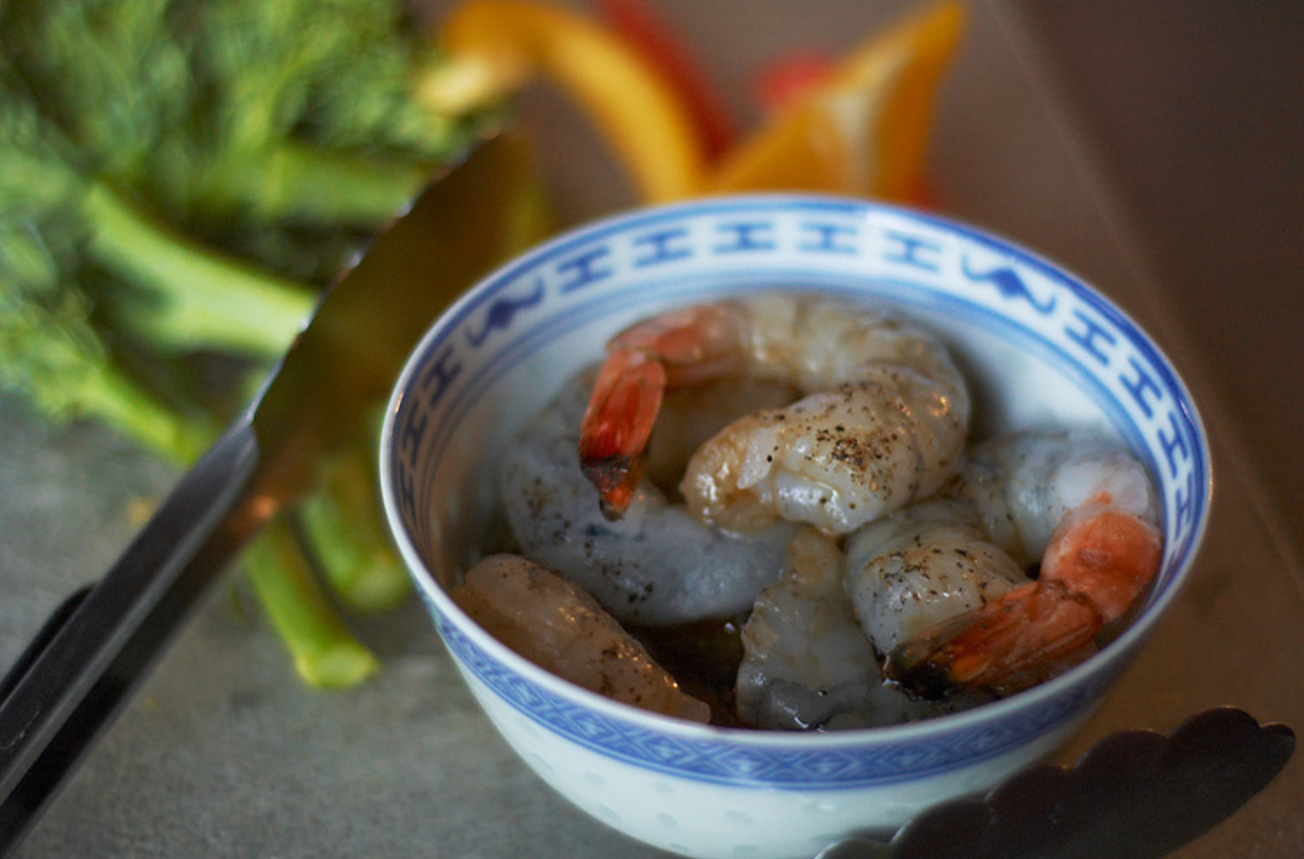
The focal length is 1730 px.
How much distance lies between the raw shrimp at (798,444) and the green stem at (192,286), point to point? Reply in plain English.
It's about 16cm.

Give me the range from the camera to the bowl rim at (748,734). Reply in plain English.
20cm.

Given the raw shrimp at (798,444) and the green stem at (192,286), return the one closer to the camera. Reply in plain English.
The raw shrimp is closer to the camera.

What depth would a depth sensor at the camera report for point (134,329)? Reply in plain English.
The depth is 36cm.

